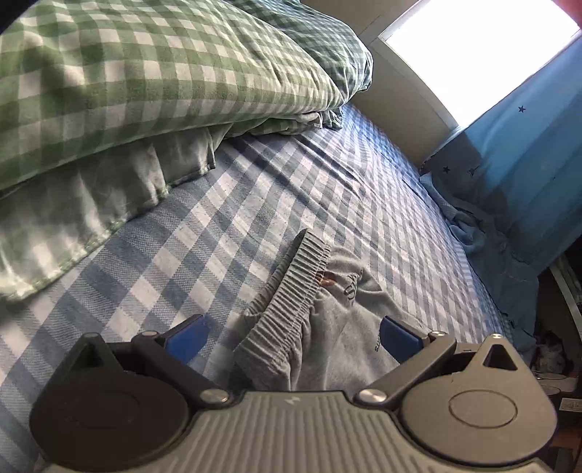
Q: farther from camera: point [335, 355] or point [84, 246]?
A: Point [335, 355], it's more distant.
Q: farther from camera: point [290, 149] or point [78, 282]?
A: Point [290, 149], it's more distant.
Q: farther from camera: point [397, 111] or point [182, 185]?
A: Point [397, 111], it's more distant.
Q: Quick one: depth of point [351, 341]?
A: Point [351, 341] sits about 7.4 inches away.
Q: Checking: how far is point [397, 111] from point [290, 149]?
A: Somewhere around 32.1 inches.
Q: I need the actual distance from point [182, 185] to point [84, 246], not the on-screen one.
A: ~3.6 inches
